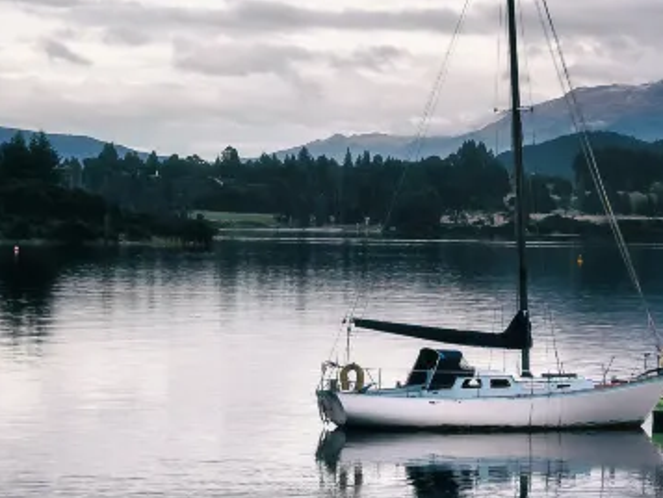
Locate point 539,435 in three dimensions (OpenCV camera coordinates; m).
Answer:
(9.82, 8.81, 76.67)

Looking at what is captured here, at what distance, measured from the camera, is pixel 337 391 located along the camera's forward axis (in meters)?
74.7

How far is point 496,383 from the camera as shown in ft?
245

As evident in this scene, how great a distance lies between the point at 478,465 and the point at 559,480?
4406mm

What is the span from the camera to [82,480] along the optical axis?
217 ft

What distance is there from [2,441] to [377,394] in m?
17.8

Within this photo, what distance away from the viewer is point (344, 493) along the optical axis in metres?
64.0

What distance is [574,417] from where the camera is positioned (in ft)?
251

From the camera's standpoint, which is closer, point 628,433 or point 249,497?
point 249,497

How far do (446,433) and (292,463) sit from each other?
903cm

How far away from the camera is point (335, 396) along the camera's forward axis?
245 ft

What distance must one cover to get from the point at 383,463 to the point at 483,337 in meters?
11.2

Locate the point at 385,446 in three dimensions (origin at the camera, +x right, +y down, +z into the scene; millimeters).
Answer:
(2459, 9035, 74198)

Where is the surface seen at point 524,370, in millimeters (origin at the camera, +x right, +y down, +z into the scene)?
(9249, 5831, 77807)

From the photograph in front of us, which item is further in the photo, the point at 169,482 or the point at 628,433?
the point at 628,433

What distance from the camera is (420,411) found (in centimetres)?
7445

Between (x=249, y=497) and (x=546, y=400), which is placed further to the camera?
(x=546, y=400)

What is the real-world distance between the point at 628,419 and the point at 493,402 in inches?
316

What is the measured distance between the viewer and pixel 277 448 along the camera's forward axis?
2944 inches

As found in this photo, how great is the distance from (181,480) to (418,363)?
48.0 ft

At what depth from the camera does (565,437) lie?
76535mm
